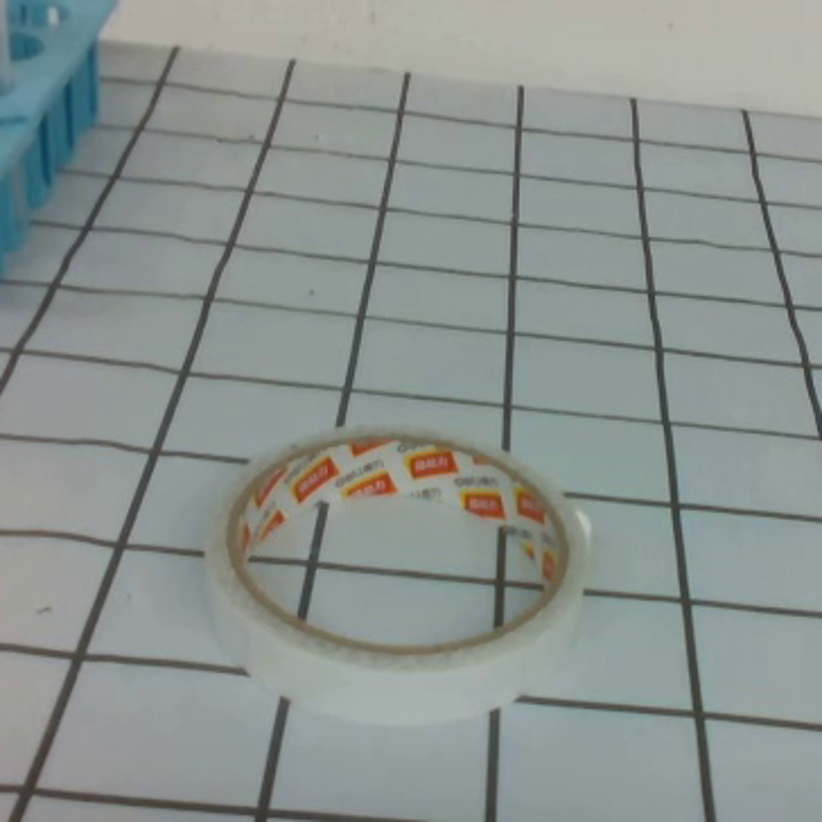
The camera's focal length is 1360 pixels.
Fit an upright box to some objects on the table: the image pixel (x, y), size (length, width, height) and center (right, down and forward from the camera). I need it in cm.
white tape roll: [315, 669], [8.8, 8.7, 1.8], [-0.3, 3.9, 33.0] cm

